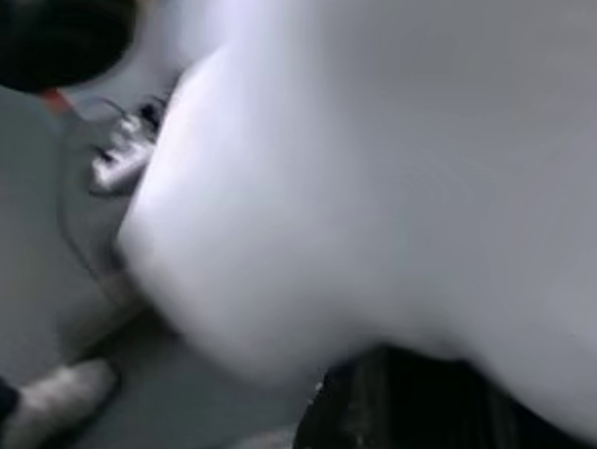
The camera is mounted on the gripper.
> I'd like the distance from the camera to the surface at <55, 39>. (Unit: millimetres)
327 millimetres
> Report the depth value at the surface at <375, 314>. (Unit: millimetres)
71 millimetres
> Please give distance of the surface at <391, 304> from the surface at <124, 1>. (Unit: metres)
0.287 metres
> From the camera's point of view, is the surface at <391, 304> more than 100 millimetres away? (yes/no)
no
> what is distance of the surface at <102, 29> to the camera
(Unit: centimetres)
32.9 centimetres
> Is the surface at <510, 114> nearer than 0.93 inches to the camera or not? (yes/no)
no
